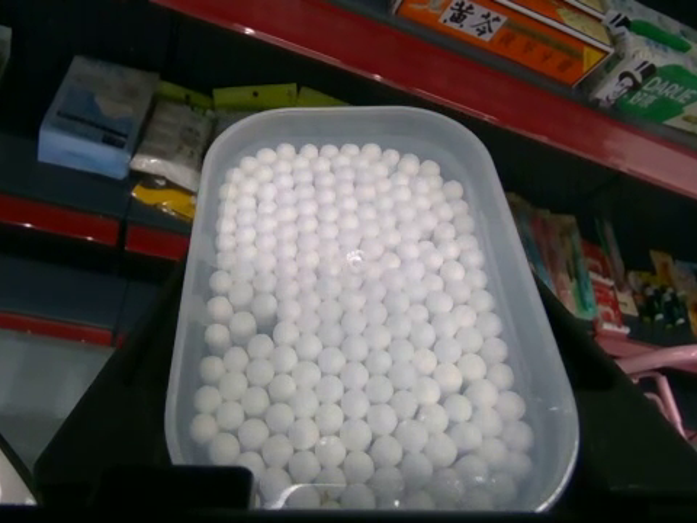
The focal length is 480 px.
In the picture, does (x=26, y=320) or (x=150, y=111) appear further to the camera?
(x=26, y=320)

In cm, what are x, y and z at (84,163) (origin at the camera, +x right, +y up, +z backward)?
(-37.8, 14.0, -64.6)

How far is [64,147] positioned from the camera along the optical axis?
0.63 metres

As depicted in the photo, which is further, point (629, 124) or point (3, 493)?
point (3, 493)

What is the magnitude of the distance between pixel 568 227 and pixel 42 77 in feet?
3.34

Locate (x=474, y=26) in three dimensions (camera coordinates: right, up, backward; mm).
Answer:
(98, 186, -388)

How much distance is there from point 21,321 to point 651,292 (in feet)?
4.43

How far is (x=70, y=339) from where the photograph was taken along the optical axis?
39.60 inches

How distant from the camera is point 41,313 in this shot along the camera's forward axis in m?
0.93

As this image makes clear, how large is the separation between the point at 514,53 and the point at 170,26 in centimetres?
55.1

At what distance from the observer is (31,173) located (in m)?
0.62

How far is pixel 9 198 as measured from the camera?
610 millimetres

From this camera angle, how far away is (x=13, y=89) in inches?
26.07

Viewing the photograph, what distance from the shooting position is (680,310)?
1111mm

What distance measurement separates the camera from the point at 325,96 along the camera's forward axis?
791mm

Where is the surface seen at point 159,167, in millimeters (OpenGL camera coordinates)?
(-278, 136, -672)

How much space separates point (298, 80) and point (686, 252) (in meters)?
1.02

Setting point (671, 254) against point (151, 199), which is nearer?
point (151, 199)

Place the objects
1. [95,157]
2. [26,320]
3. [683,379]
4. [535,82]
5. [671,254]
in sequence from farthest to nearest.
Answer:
[683,379] > [671,254] > [26,320] > [95,157] > [535,82]

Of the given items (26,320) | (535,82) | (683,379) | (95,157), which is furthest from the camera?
(683,379)

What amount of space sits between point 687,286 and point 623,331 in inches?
11.34

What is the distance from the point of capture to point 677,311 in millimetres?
1104

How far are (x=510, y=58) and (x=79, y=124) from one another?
562mm
